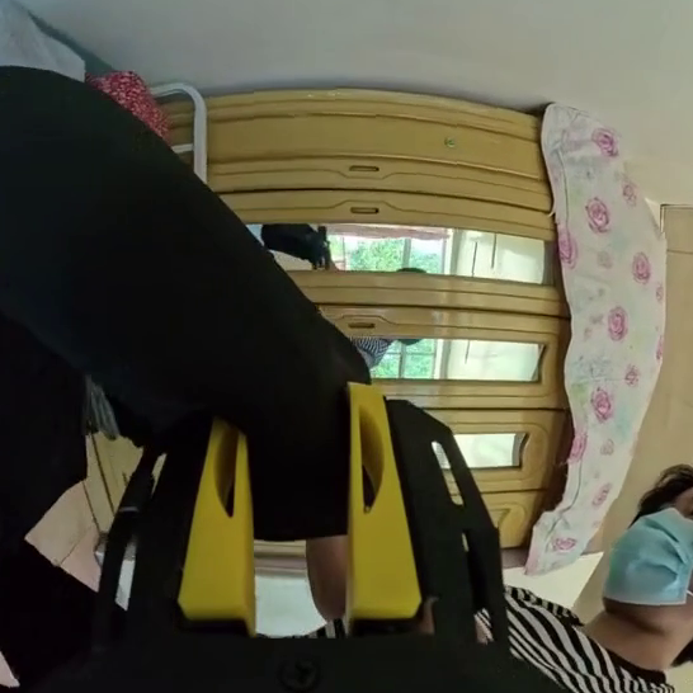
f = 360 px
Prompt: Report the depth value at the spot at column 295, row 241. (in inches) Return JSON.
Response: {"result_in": 49.1}

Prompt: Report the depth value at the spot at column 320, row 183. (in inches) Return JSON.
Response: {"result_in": 46.1}

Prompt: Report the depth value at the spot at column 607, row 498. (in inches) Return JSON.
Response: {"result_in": 55.1}

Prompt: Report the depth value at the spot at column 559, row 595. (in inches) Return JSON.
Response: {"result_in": 64.0}

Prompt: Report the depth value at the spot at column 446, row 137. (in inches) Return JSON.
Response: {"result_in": 46.1}

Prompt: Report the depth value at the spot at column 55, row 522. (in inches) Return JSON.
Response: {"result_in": 46.4}

